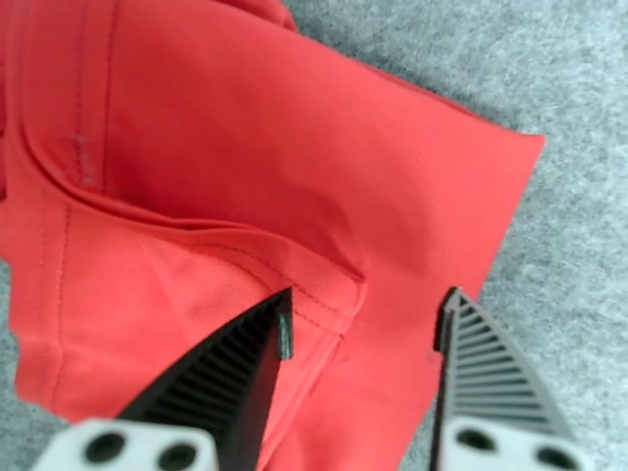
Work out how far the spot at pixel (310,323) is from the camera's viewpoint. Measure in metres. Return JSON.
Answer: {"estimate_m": 0.153}
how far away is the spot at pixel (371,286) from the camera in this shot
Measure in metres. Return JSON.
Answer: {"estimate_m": 0.153}
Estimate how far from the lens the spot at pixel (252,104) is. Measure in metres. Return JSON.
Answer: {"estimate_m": 0.142}
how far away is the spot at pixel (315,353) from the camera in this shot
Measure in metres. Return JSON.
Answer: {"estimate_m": 0.156}
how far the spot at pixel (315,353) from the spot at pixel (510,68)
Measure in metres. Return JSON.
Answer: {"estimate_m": 0.115}
